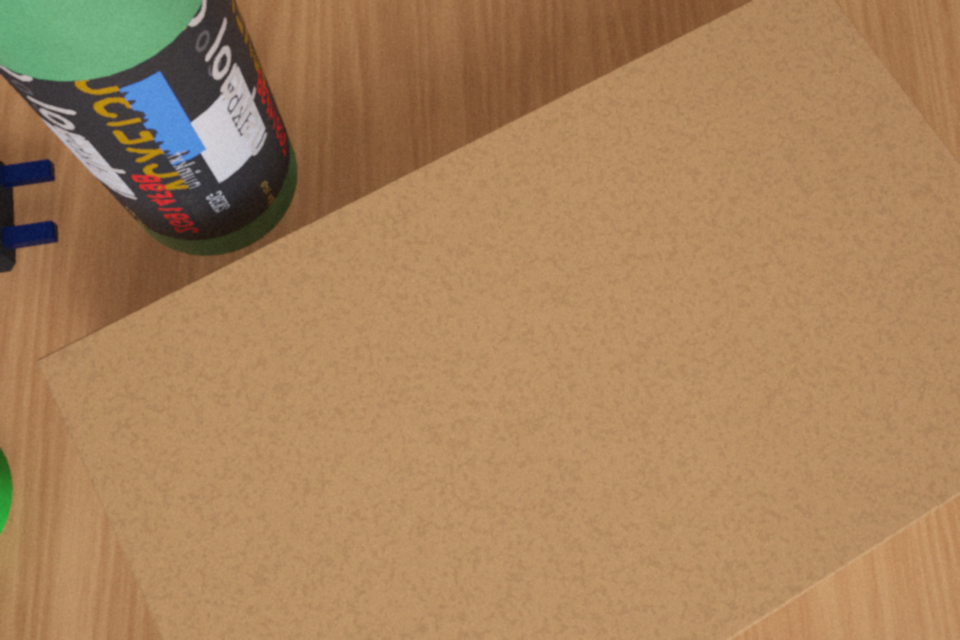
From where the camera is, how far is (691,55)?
268mm

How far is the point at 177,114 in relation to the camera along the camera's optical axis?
0.217 metres

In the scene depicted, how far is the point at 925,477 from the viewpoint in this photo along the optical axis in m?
0.236

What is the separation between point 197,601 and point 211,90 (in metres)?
0.127

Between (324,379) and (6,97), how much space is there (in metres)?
0.174

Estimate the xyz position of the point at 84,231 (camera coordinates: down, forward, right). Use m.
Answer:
(-0.030, 0.301, -0.134)

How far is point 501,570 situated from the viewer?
0.227 meters

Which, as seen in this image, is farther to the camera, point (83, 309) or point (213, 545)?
point (83, 309)

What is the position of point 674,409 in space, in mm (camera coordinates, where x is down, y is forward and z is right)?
(24, 239, 52)

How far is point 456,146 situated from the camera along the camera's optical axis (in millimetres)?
313

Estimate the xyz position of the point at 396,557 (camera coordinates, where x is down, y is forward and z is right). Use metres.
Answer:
(0.060, 0.227, -0.021)

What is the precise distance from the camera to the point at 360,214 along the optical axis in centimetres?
25.2

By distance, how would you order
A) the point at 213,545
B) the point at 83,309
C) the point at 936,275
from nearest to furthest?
the point at 213,545
the point at 936,275
the point at 83,309

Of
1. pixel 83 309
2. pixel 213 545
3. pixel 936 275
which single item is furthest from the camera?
pixel 83 309

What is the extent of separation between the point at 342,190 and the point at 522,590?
0.151m

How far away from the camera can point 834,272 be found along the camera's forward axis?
250mm

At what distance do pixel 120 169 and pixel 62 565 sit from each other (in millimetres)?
125

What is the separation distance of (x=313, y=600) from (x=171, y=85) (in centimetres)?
12.9

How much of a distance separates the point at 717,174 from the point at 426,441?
0.113 m

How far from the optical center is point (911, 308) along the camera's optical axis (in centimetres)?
24.8

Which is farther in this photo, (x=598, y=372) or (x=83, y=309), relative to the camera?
(x=83, y=309)

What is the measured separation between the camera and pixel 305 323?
0.796 ft

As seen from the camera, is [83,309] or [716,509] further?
[83,309]
